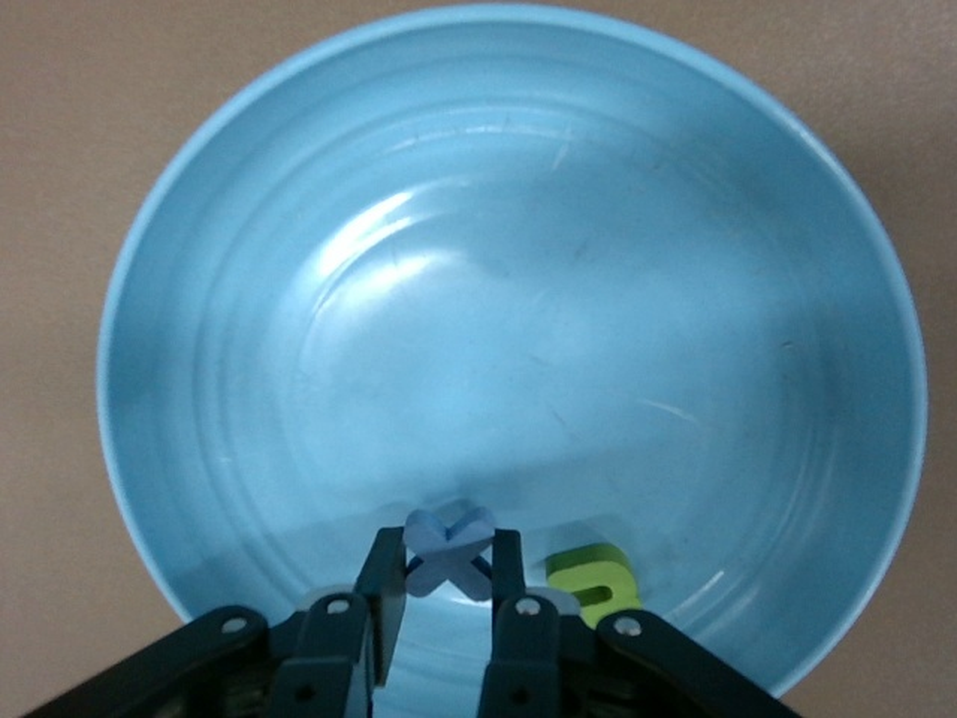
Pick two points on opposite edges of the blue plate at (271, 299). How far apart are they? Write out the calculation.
Real span ≈ 18.8 cm
Edge pixels: (113, 280), (925, 386)
Span in the image = √((925 − 113)² + (386 − 280)²) = 819 px
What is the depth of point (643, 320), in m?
0.150
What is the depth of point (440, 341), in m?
0.156
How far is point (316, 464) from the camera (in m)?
0.169
